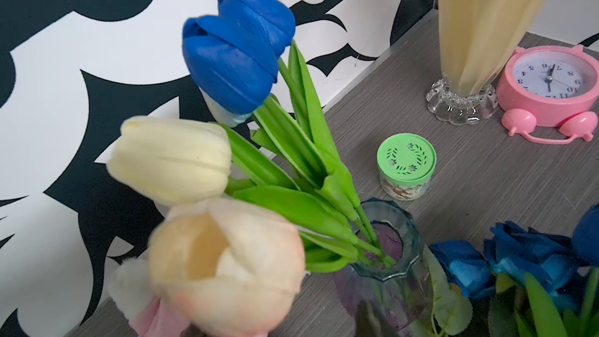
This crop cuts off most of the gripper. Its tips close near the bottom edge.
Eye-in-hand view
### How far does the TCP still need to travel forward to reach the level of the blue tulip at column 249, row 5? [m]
0.092 m

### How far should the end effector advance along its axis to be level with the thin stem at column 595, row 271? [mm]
88 mm

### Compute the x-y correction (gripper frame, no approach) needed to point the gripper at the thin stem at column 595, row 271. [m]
0.229 m to the right and 0.077 m down

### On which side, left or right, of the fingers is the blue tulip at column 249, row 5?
left

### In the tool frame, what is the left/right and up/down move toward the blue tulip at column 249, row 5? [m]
0.017 m to the left and 0.087 m up

